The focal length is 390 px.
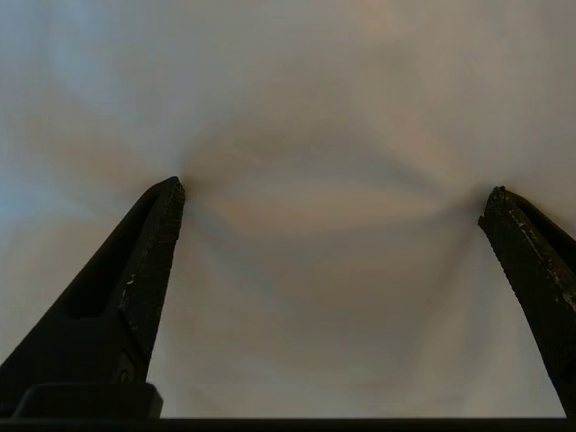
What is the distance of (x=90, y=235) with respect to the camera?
128mm

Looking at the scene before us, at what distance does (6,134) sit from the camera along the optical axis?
0.418 ft

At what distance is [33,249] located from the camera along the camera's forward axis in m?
0.132

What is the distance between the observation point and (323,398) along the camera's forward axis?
13.3cm

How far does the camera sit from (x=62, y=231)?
12.9 centimetres

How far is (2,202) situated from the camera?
0.436 feet

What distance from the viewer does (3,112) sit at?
0.126 m
